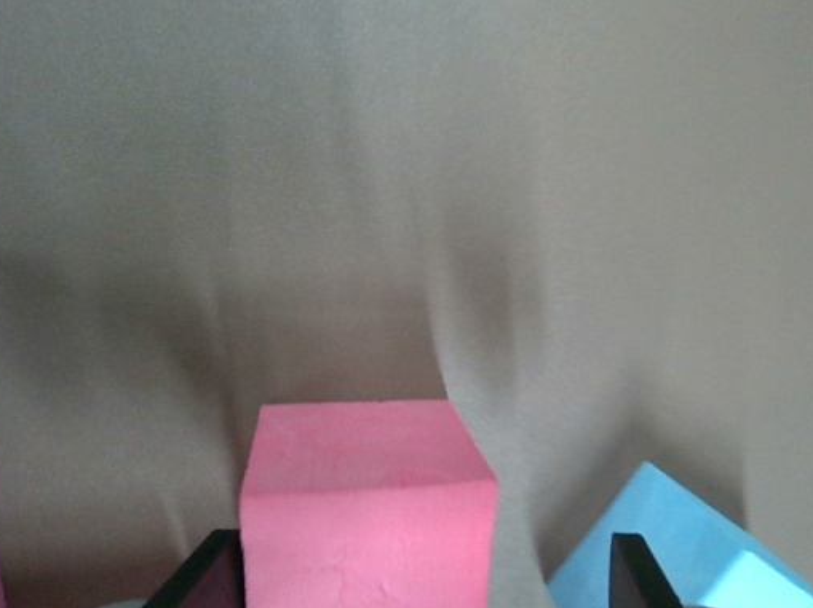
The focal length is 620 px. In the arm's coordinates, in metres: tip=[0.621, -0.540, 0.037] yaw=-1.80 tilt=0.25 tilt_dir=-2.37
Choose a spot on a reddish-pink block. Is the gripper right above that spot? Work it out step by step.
Reddish-pink block: at (368, 548)
Where the gripper would land: (427, 567)
Gap right in the picture: about -0.015 m
Gap up in the picture: about 0.020 m
Picture right, in the arm's axes = (cos(yaw), sin(yaw)) = (cos(-1.80), sin(-1.80)) = (-0.227, -0.974)
Picture up, in the arm's axes = (-sin(yaw), cos(yaw)) = (0.974, -0.227)
Move = gap right * picture right + gap up * picture up = -0.015 * (-0.227, -0.974) + 0.020 * (0.974, -0.227) = (0.023, 0.010) m
Goal = tip + move = (0.621, -0.540) + (0.023, 0.010) = (0.644, -0.530) m
Distance to move = sqrt(0.023^2 + 0.010^2) = 0.025 m
Lined up (within 0.02 m)? 0.025 >= 0.02, so no
